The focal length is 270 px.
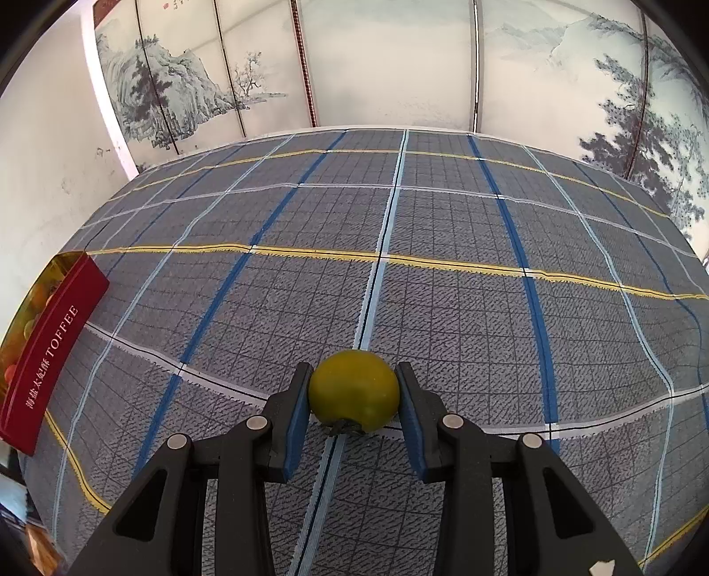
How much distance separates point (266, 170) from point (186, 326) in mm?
247

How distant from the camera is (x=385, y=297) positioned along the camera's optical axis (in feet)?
0.522

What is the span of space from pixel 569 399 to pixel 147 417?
237mm

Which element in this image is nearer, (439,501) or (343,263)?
(439,501)

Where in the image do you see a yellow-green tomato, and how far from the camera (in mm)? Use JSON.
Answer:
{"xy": [353, 389], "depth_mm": 96}

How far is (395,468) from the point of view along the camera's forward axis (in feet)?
0.322

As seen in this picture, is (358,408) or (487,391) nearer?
(358,408)

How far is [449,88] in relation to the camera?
54.0cm

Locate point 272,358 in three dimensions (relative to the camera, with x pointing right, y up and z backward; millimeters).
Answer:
(-43, -31, -140)

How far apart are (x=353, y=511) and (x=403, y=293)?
0.120 meters

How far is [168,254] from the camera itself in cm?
22.3

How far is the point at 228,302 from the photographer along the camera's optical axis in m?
0.170

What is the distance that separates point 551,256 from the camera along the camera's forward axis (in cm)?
16.8

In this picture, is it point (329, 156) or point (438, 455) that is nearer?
point (438, 455)

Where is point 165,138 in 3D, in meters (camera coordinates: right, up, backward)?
(-1.025, 0.887, -1.035)

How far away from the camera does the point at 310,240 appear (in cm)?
20.2

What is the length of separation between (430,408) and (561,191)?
1.041ft

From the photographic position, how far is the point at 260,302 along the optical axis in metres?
0.166
